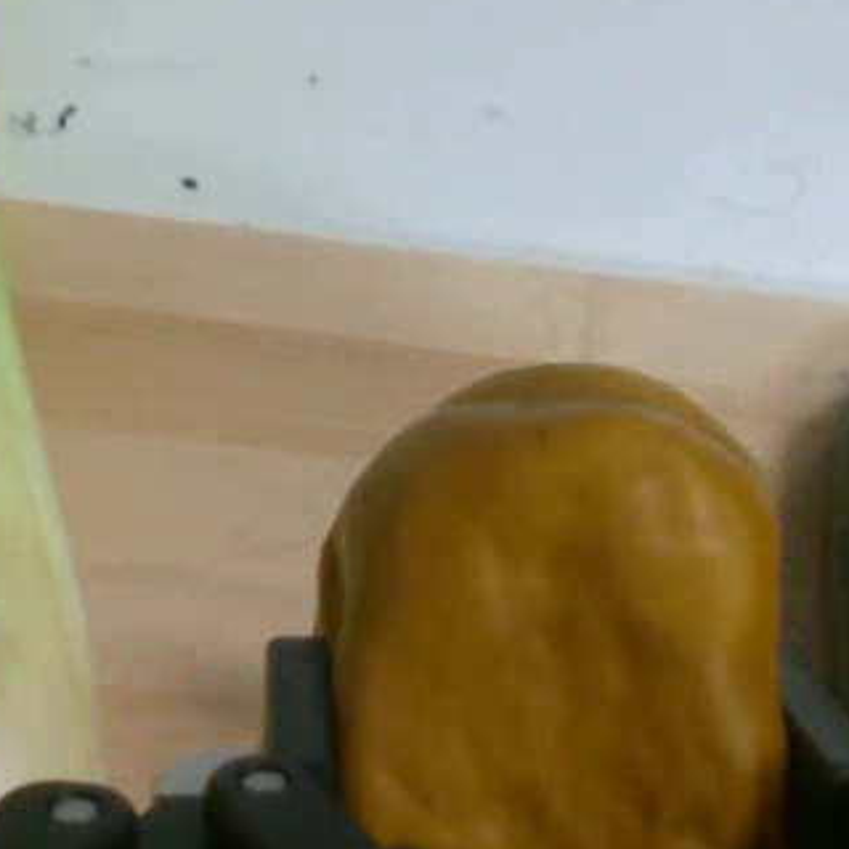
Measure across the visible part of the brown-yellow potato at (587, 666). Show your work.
Physical size ≈ 4.1 cm
Edges: (333, 682), (778, 655)
Size in pixels = √((778 − 333)² + (682 − 655)²) = 446 px
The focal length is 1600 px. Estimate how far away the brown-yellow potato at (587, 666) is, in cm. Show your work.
Depth = focal length × physical size / size in pixels = 1600 × 4.1 / 446 = 14.7 cm
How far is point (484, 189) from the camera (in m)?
0.321
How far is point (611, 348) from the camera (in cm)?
30.7
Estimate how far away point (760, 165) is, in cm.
32.4
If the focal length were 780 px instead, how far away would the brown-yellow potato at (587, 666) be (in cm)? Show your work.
Depth = focal length × physical size / size in pixels = 780 × 4.1 / 446 = 7.2 cm
